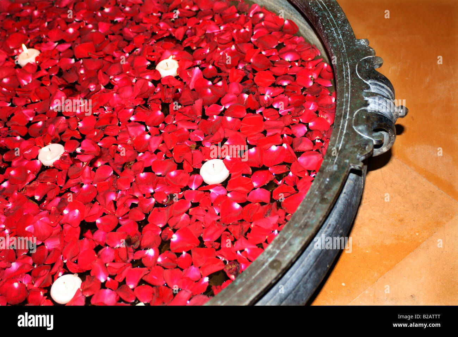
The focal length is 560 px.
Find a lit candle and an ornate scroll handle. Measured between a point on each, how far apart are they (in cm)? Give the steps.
Lit candle: at (65, 288), depth ≈ 75.7 cm
Ornate scroll handle: at (377, 106), depth ≈ 73.7 cm
Offset in the image plane ≈ 48.2 cm
Depth offset = 75.7 - 73.7 = 2.0 cm
Straight-line distance = √(offset in the image plane² + depth offset²) = √(48.2² + 2.0²) = 48.2 cm
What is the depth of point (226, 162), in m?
0.836
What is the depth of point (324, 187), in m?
0.688
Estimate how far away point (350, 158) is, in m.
0.700
